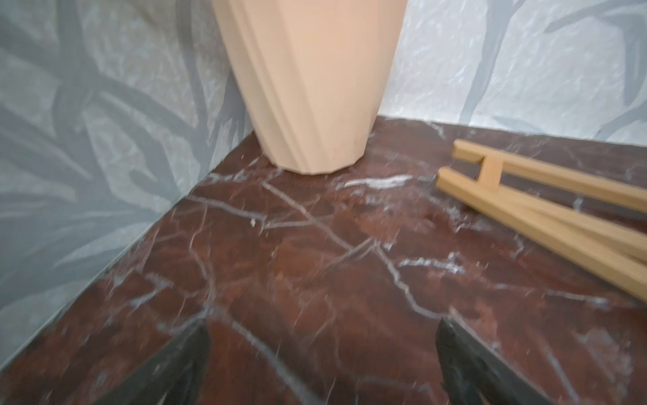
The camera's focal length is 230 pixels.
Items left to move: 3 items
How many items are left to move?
There are 3 items left to move.
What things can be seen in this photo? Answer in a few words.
Peach pot, wooden frame, marbled surface, patterned wall, gripper tips
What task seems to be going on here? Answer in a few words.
Possibly reaching for a tabletop object
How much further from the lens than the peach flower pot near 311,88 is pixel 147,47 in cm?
Approx. 5.5 centimetres.
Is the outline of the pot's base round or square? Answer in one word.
Round
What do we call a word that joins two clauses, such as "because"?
A word that joins two clauses is called a conjunction.
